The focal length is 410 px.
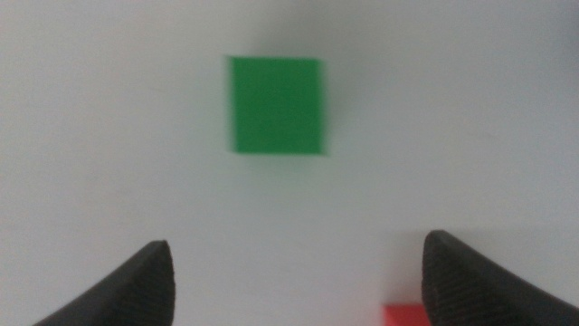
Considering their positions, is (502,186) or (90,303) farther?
(502,186)

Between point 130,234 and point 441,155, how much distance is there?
0.21 metres

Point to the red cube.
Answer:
(404, 314)

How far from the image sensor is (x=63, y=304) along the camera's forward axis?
0.27 m

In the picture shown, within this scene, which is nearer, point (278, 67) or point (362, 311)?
point (278, 67)

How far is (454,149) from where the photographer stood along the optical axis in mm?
275

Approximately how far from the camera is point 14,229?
267 mm

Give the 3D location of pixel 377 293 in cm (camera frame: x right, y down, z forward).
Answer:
(5.6, 8.6, 27.4)

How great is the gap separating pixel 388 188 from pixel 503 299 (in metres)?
0.20

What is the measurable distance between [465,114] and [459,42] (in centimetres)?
4.8

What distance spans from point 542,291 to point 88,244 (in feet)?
0.86

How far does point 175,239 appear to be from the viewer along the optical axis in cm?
27.1

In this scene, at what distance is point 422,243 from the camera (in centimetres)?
27.5

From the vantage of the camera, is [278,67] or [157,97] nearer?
[278,67]

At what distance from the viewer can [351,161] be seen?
27.2cm

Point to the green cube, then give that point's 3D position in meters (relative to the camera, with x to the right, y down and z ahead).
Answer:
(275, 105), at (-0.010, -0.031, 0.213)

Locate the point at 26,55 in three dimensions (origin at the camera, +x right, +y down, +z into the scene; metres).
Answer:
(-0.172, -0.070, 0.263)

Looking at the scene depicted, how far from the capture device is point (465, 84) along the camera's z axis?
0.27 metres

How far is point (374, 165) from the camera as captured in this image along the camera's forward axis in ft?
0.90
